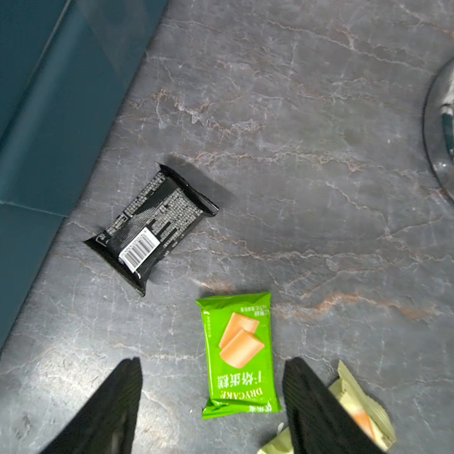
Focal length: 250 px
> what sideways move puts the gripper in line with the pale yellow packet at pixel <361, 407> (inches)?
3.8 right
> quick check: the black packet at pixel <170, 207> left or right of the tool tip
left
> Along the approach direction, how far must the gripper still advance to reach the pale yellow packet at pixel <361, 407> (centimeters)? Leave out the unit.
3.6
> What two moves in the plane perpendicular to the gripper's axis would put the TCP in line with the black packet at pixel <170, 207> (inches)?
1.2 left and 0.9 up
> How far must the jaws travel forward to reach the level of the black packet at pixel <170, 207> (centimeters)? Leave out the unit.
9.6
